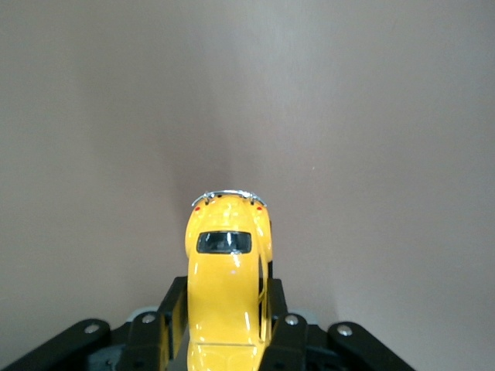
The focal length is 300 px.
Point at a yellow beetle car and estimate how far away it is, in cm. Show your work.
Pixel: (229, 228)
Opposite edges: (188, 280), (267, 280)
Span in pixels = 267 - 188 = 79 px
Real span: about 3.9 cm
Depth = focal length * real span / span in pixels = 300 * 3.9 / 79 = 14.8 cm
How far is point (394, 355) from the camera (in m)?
0.10
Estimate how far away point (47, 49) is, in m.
0.27
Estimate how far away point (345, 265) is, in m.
0.26
